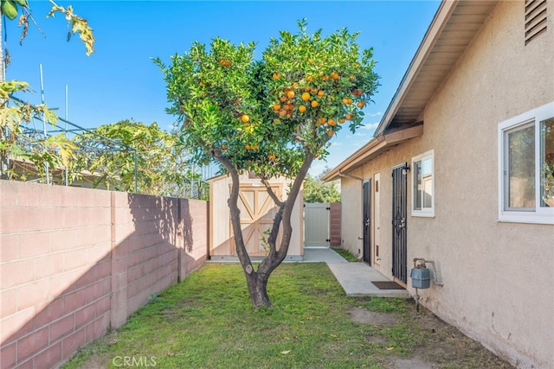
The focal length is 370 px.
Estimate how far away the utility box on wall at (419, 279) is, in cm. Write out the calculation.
Endpoints: (420, 267), (420, 289)
Real span ≈ 31.2 cm
Apparent span = 289 - 267 = 22 px
Distance from the camera = focal length × real span / apparent span = 370 × 31.2 / 22 = 524.7 cm
